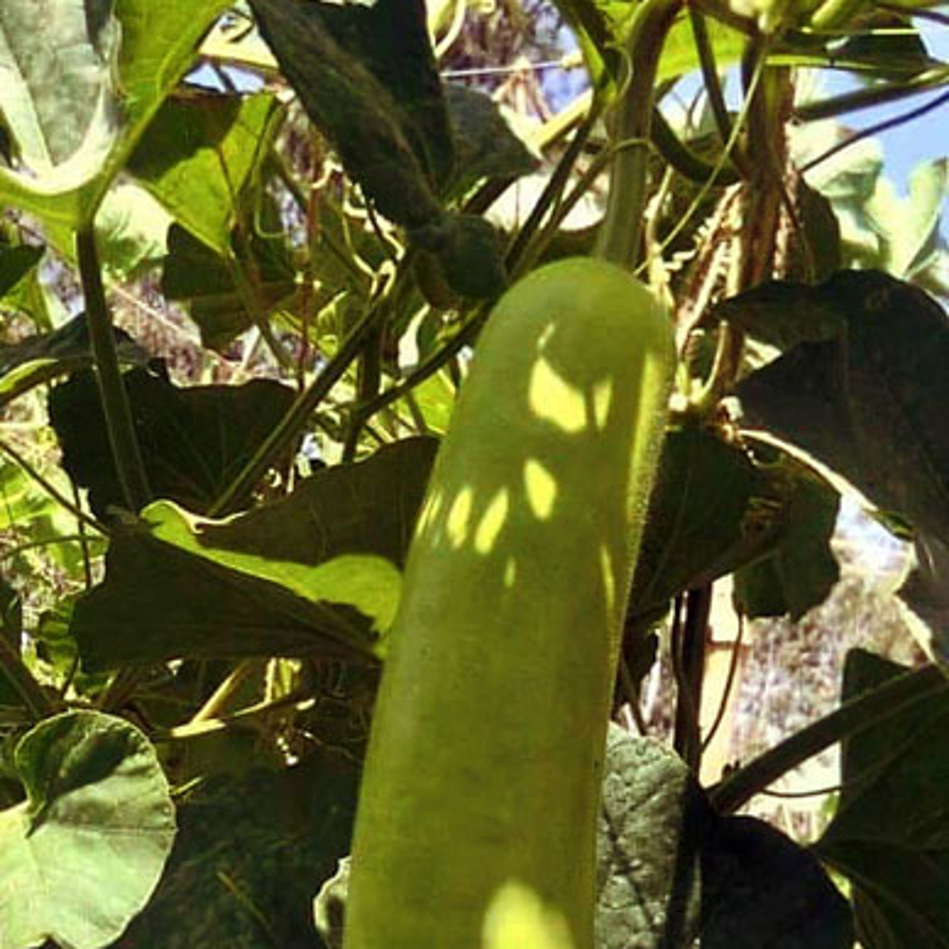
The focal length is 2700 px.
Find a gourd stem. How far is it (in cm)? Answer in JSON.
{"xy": [108, 372], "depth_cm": 103.2}
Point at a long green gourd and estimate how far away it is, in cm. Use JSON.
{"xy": [505, 925], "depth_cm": 81.2}
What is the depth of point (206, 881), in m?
1.092
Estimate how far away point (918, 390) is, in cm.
95.9
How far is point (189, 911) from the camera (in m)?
1.095
